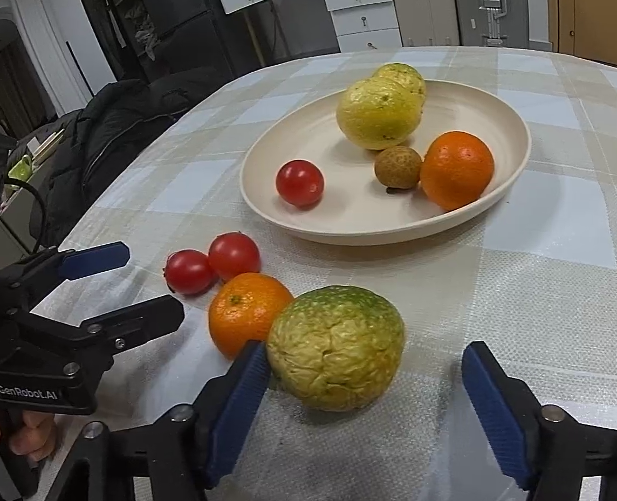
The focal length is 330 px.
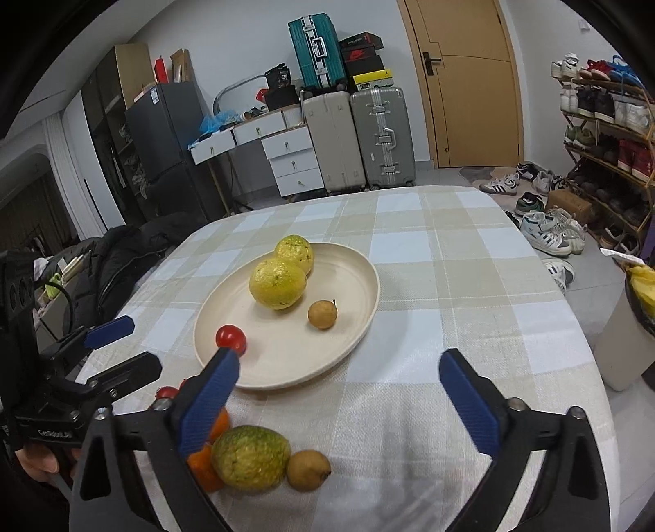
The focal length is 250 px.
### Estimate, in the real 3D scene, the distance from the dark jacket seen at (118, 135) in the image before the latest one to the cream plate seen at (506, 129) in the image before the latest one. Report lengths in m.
0.815

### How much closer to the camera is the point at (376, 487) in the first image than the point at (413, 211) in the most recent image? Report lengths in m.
0.287

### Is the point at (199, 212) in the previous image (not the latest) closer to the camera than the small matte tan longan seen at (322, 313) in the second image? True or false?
false

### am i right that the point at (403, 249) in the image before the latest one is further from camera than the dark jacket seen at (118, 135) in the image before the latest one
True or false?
false

